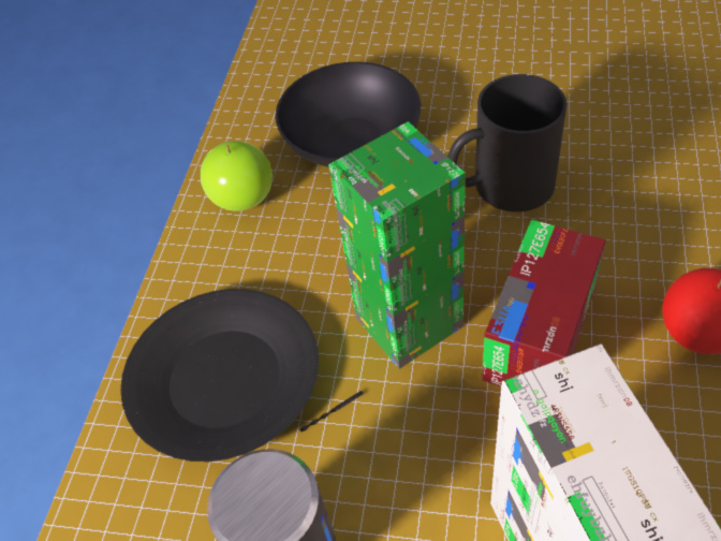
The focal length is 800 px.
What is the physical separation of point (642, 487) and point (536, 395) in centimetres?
7.6

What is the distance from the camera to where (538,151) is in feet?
2.417

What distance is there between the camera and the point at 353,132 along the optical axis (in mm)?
889

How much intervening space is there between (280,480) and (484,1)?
0.721 metres

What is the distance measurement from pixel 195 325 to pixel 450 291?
24.1 centimetres

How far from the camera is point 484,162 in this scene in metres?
0.774

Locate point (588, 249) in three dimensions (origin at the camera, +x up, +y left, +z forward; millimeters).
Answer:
(18, -194, 667)

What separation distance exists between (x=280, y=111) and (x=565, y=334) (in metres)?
0.413

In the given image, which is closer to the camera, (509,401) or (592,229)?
(509,401)

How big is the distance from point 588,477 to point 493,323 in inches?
8.56

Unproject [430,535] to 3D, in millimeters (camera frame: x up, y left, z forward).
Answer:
(-204, -54, 613)

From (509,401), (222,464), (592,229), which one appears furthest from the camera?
(592,229)

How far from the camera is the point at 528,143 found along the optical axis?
0.726 m

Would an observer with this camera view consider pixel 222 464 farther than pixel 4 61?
No

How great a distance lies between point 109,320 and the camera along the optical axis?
164.1cm

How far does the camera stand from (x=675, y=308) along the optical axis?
655mm

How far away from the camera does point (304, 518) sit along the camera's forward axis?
20.39 inches

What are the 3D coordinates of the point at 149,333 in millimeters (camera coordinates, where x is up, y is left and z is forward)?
(-57, 190, 732)

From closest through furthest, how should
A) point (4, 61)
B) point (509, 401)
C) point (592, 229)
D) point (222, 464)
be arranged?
point (509, 401)
point (222, 464)
point (592, 229)
point (4, 61)

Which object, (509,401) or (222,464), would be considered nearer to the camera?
(509,401)

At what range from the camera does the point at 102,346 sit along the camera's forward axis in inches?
63.14

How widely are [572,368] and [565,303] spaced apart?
0.580ft

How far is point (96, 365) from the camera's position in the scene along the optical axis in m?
1.578
